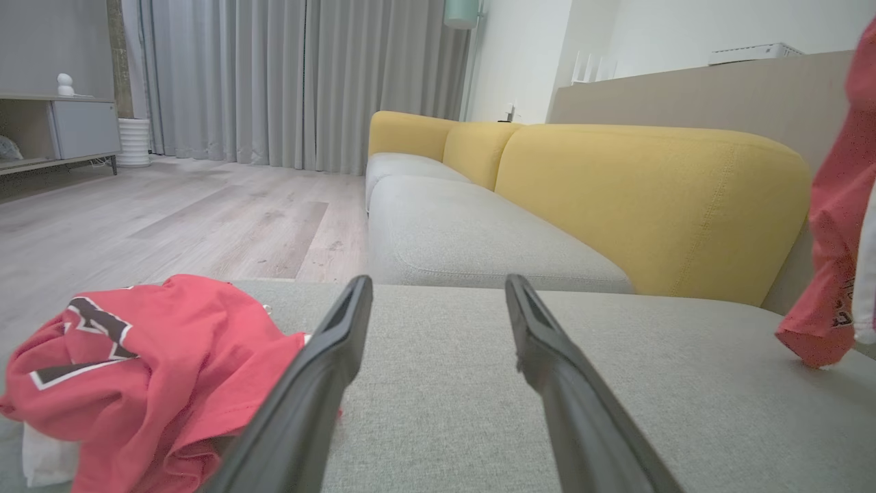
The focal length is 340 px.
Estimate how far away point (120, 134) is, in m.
2.15
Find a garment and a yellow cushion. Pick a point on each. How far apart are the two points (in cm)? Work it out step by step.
Garment: pixel (144, 374), depth ~ 17.5 cm
Yellow cushion: pixel (682, 199), depth ~ 70.1 cm
Difference in the image plane ~ 70.9 cm
Depth difference = 70.1 - 17.5 = 52.6 cm
Distance = sqrt(difference in the image plane**2 + depth difference**2) = sqrt(70.9**2 + 52.6**2) = 88.3 cm
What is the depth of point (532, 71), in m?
2.02
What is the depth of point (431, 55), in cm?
328.9
